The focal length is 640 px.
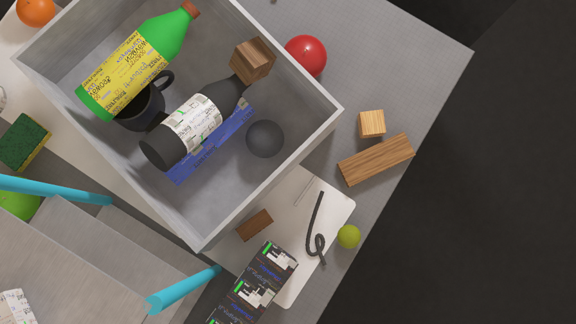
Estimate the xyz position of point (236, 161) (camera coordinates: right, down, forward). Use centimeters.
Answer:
(-8.9, -0.2, 109.6)

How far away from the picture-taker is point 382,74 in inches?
44.09

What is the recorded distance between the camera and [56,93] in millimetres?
1006

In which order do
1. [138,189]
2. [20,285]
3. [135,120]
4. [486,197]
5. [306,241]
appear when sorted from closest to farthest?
1. [20,285]
2. [138,189]
3. [135,120]
4. [306,241]
5. [486,197]

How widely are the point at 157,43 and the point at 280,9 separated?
0.944 ft

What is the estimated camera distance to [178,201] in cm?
108.8

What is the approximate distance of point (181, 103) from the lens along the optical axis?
1106 millimetres

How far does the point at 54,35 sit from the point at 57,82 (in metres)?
0.148

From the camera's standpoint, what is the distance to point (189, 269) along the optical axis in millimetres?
1073

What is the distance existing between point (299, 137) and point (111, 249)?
40.7 centimetres

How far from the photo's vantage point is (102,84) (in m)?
0.924

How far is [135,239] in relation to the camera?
3.536ft

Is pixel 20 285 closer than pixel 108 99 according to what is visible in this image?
Yes

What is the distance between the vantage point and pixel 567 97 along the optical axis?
6.093ft

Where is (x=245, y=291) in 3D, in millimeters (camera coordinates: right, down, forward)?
(-60, 186, 917)

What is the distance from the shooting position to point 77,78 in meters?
1.110

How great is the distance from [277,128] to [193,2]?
0.282m

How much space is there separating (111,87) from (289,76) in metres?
0.282

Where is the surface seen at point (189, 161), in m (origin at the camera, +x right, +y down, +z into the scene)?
(-0.156, -0.002, 1.016)

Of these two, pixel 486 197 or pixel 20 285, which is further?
pixel 486 197

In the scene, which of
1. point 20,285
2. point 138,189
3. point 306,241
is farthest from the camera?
point 306,241

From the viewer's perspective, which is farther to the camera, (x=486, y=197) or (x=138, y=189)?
(x=486, y=197)

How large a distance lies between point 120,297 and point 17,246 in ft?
0.330
